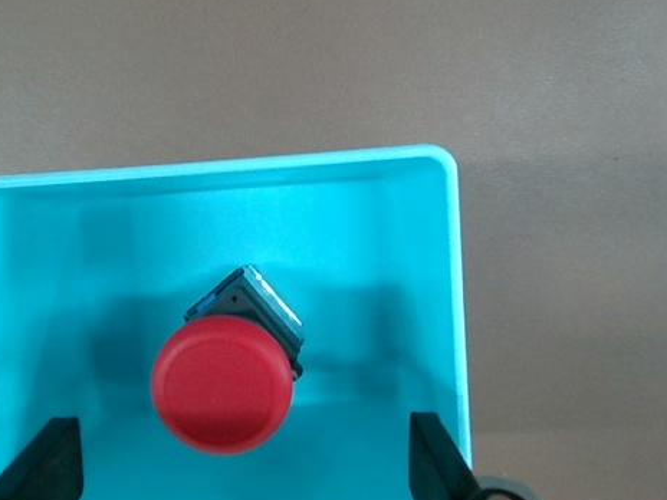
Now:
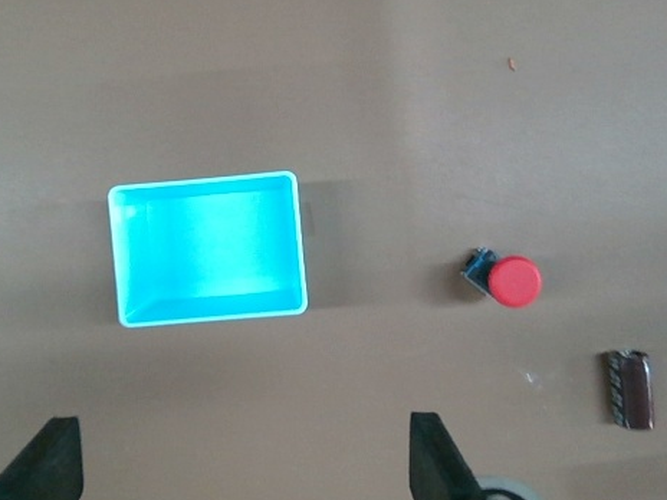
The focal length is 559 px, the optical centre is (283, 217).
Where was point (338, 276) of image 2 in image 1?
[493, 372]
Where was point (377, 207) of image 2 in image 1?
[586, 226]
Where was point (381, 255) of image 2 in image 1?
[589, 328]
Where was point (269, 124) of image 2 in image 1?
[353, 35]
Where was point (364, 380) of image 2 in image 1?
out of view
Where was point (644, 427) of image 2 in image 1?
out of view
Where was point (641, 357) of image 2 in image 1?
out of view
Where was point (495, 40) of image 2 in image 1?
out of view
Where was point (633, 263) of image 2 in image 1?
out of view
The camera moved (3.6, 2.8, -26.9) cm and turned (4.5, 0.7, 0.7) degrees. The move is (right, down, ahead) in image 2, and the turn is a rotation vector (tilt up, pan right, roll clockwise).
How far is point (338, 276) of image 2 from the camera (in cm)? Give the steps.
Match in image 1: (493, 372)
Lens distortion: small
With the camera's turn undone = (493, 372) rotated by (-4.5, -0.7, -0.7) degrees = (493, 417)
Shift in x = 493 − 338 = 155 px
Pixels from centre = 493 − 283 = 210 px
Depth = (focal length × move right − pixels from centre × move ahead) / shift = (559 × 3.6 − 210 × (-26.9)) / 155 = (2012.4 − (-5649)) / 155 = 7661.4 / 155 = 49.4 cm
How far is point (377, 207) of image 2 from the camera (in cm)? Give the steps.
Match in image 1: (586, 226)
Lens distortion: small
With the camera's turn undone = (586, 226) rotated by (-4.5, -0.7, -0.7) degrees = (579, 266)
Shift in x = 579 − 377 = 202 px
Pixels from centre = 579 − 283 = 296 px
Depth = (focal length × move right − pixels from centre × move ahead) / shift = (559 × 3.6 − 296 × (-26.9)) / 202 = (2012.4 − (-7962.4)) / 202 = 9974.8 / 202 = 49.4 cm
